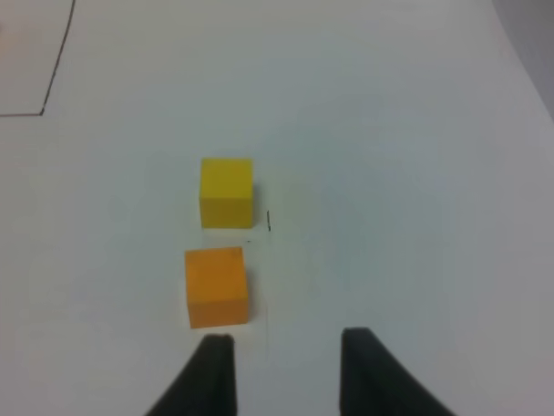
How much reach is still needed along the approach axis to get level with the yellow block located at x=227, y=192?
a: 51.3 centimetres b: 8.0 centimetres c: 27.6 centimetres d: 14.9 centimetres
c
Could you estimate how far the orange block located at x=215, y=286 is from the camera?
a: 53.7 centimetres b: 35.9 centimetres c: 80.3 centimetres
b
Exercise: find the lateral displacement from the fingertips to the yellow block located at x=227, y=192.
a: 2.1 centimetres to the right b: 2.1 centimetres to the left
b
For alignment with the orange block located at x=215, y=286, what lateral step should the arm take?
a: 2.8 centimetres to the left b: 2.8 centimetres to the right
a
